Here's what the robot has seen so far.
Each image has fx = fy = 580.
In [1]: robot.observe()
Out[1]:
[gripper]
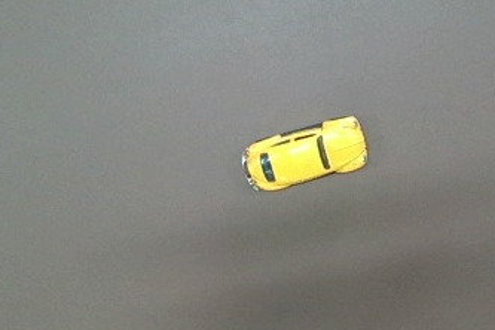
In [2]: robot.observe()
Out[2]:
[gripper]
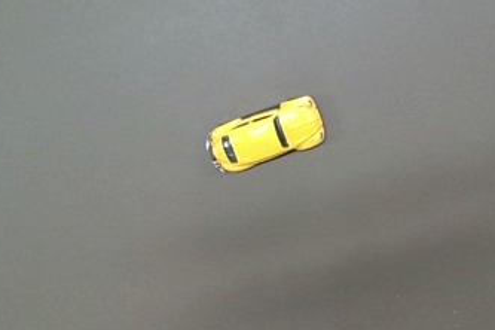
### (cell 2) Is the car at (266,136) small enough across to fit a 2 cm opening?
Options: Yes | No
No

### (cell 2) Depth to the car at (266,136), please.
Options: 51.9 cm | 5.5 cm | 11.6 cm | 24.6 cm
51.9 cm

